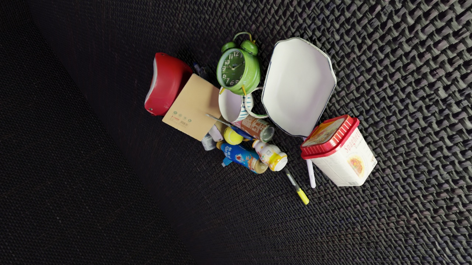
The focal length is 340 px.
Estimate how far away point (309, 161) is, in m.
0.87
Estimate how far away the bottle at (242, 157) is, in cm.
111.2
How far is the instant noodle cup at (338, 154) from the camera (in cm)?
71.9
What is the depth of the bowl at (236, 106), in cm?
94.2
